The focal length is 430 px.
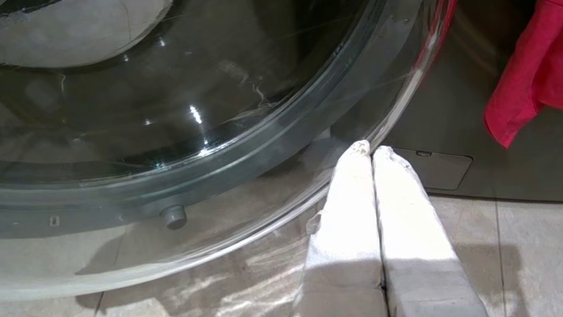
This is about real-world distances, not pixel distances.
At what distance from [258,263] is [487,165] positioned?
1.374 ft

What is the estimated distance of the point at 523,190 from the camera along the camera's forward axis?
0.714 meters

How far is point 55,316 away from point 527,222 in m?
0.834

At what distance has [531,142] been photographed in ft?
1.987

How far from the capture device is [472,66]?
0.514 m

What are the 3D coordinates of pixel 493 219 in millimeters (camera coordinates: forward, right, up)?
(748, 390, -111)

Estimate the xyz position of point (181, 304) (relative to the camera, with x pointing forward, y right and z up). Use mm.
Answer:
(718, -165, -243)

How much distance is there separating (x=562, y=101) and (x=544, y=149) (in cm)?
16.1

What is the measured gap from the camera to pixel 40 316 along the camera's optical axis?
0.734m

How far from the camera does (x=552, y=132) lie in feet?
1.904

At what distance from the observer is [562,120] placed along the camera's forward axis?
557 millimetres

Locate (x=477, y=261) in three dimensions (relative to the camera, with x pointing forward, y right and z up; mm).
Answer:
(707, 343, -180)

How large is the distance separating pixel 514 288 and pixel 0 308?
86.4cm

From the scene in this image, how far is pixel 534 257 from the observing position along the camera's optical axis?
700mm

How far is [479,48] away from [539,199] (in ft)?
1.273

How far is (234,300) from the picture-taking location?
28.01 inches

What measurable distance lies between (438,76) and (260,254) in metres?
0.422

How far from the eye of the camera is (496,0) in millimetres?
465
